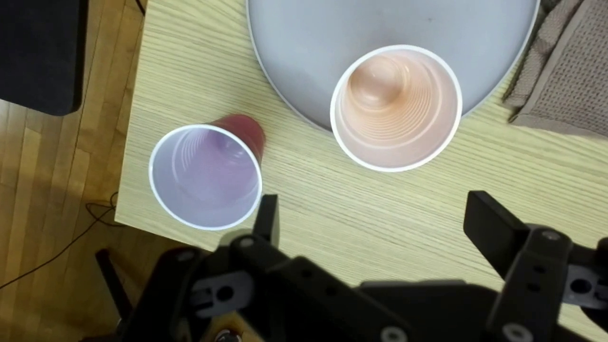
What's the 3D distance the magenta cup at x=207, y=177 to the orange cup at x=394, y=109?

Roughly 19.7cm

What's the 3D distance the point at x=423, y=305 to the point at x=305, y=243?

Roughly 35.4cm

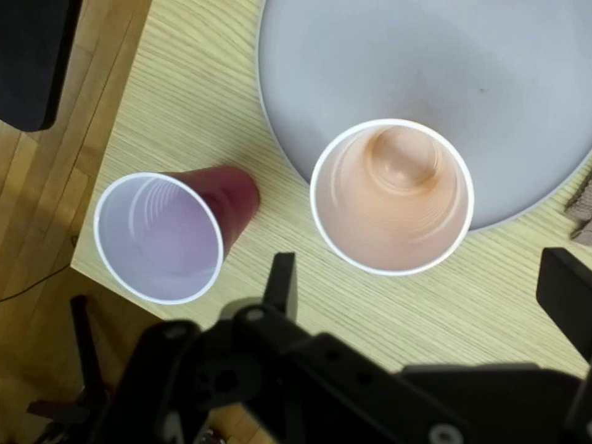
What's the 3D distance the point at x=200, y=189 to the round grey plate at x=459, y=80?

Roughly 20.3cm

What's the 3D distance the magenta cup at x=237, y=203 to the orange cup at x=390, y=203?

Roughly 11.7cm

